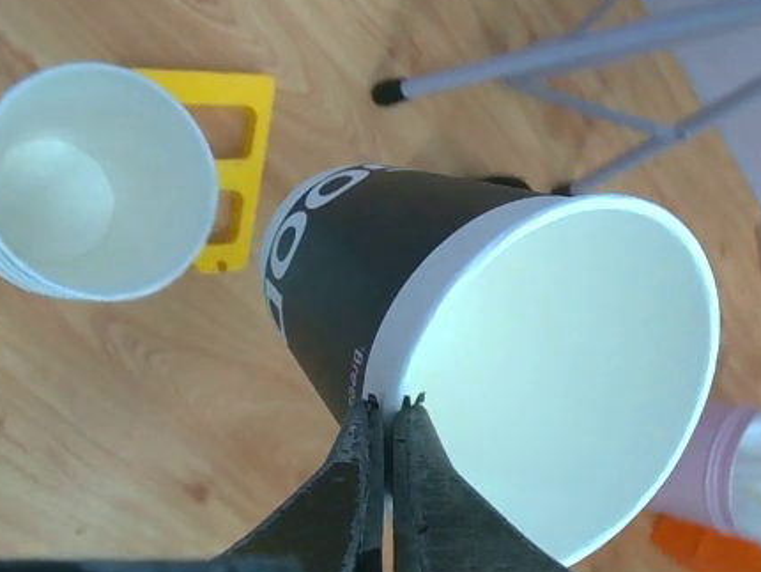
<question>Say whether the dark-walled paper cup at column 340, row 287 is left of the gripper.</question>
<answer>Yes.</answer>
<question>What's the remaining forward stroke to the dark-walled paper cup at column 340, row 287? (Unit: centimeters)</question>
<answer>Approximately 3.4 cm.</answer>
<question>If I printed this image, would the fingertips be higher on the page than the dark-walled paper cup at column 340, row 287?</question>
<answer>No.</answer>
